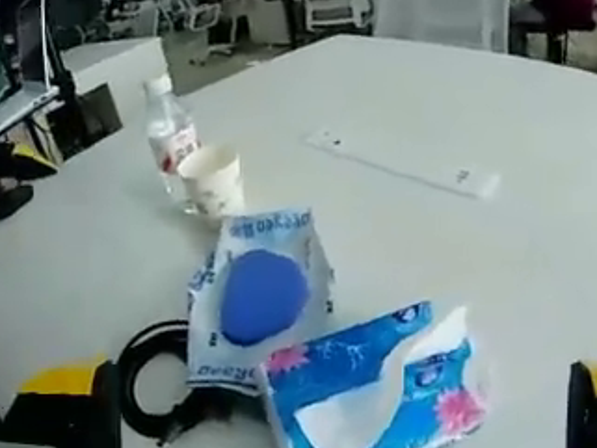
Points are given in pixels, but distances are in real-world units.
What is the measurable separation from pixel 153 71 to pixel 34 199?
61.82 inches

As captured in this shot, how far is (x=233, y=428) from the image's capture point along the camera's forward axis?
274mm

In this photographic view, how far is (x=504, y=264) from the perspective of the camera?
1.130 feet

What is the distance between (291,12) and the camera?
3.10 meters

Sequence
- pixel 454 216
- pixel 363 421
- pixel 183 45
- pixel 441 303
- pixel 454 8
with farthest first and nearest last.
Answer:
pixel 183 45
pixel 454 8
pixel 454 216
pixel 441 303
pixel 363 421

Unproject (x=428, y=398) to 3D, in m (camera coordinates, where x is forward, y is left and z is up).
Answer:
(0.233, -0.084, -0.118)

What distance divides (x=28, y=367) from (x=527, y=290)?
518mm

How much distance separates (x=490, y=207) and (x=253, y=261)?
270mm

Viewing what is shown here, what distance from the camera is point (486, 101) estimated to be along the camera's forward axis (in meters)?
0.63

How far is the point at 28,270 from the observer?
1.544 feet

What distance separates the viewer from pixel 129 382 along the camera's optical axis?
0.31m

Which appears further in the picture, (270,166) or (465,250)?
(270,166)

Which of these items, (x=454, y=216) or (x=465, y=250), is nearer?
(x=465, y=250)

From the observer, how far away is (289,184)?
52.0 cm

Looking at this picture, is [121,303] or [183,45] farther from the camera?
[183,45]

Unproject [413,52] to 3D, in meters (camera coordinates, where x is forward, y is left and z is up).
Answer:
(0.912, -0.294, 0.440)

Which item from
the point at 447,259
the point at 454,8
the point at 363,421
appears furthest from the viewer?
the point at 454,8

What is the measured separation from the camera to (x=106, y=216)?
0.54 meters

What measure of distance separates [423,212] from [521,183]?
0.473ft

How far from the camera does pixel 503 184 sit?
438mm

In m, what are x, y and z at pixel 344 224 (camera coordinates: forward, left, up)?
(0.440, -0.052, 0.000)

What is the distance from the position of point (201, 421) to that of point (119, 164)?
540 mm

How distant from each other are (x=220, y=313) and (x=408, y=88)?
58.6 centimetres
